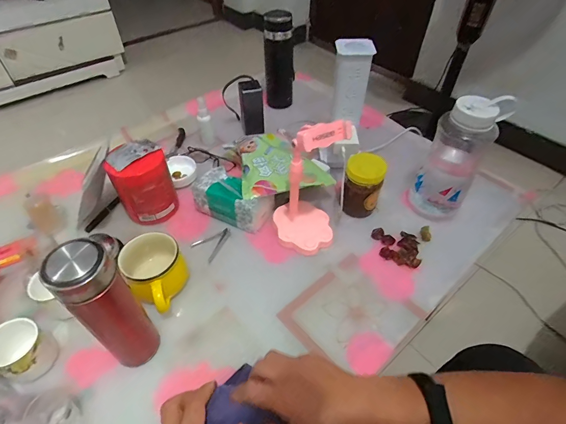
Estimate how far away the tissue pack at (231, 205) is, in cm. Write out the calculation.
Edges: (195, 181), (266, 221)
True size parallel to the image plane ≈ 16.1 cm
Size in pixels = sqrt((266 - 195)^2 + (221 - 181)^2) = 81 px
Focal length ≈ 340 px
Distance from the camera = focal length * true size / size in pixels = 340 * 16.1 / 81 = 67.6 cm
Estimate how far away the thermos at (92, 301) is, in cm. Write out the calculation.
Edges: (52, 249), (156, 352)
True size parallel to the image plane ≈ 18.3 cm
Size in pixels = sqrt((156 - 52)^2 + (352 - 249)^2) = 146 px
Distance from the camera = focal length * true size / size in pixels = 340 * 18.3 / 146 = 42.6 cm
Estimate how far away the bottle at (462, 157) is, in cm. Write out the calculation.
Edges: (504, 95), (434, 219)
True size parallel to the image plane ≈ 27.0 cm
Size in pixels = sqrt((504 - 434)^2 + (219 - 95)^2) = 142 px
Distance from the camera = focal length * true size / size in pixels = 340 * 27.0 / 142 = 64.6 cm
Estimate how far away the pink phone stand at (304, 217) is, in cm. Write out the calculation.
Edges: (323, 122), (299, 252)
True size parallel to the image plane ≈ 21.8 cm
Size in pixels = sqrt((323 - 299)^2 + (252 - 122)^2) = 132 px
Distance from the camera = focal length * true size / size in pixels = 340 * 21.8 / 132 = 56.2 cm
